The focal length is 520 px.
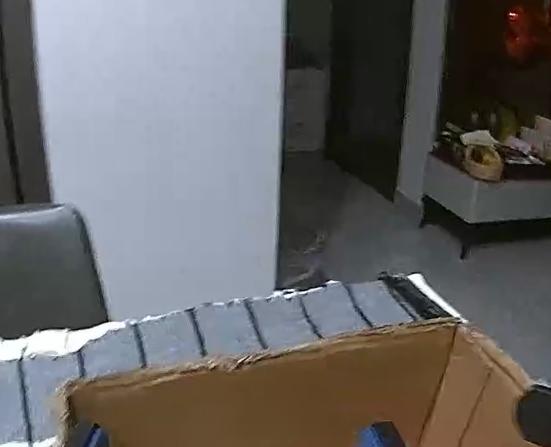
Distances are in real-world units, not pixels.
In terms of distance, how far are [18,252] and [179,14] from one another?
80.8 cm

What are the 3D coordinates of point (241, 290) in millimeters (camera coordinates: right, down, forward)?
(-101, 197, 1527)

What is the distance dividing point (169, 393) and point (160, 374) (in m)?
0.012

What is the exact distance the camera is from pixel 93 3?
106.2cm

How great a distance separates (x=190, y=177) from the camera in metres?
1.325

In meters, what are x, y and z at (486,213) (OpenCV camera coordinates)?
(0.958, -0.069, 2.225)

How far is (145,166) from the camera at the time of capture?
4.158ft

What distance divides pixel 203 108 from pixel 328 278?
1.038 m

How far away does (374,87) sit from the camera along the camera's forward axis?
2.970 m

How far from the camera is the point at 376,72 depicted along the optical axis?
9.576 feet

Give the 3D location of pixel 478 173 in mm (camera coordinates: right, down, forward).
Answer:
(885, -236, 2139)

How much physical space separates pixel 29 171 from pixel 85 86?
0.821ft

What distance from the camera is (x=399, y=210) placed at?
9.115ft

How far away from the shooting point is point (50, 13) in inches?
40.76

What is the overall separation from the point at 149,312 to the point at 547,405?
1.393 m

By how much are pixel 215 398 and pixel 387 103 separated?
2.805 metres

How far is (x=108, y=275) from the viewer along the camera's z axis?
1.354 meters

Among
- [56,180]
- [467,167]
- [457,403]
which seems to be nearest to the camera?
[457,403]

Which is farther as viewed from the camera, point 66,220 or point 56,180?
point 56,180

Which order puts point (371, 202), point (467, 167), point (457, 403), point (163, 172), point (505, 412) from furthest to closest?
point (371, 202), point (467, 167), point (163, 172), point (457, 403), point (505, 412)

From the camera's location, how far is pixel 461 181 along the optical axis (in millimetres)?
2239

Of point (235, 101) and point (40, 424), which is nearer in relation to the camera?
point (40, 424)

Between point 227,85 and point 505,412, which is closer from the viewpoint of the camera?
point 505,412
